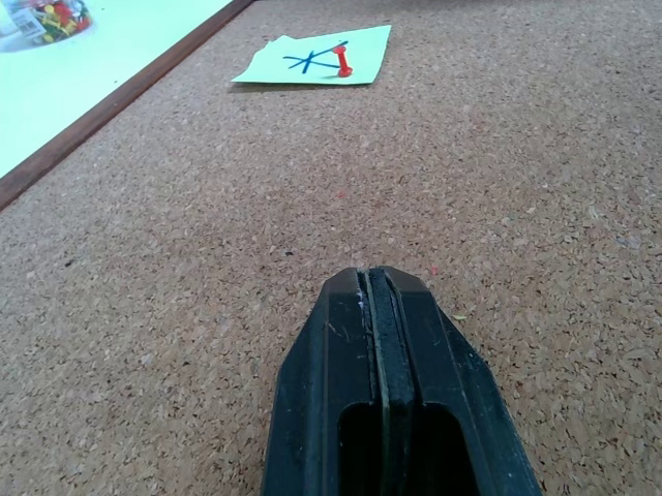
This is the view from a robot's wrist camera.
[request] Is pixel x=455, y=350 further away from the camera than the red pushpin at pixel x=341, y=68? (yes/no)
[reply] no
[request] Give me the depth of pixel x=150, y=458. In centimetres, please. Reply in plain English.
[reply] 9cm.
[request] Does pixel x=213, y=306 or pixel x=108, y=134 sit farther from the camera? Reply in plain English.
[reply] That's pixel x=108, y=134.
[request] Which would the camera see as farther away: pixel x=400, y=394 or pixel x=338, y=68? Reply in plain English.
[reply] I think pixel x=338, y=68.
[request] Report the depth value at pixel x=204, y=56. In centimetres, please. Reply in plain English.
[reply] It's roughly 24cm from the lens.
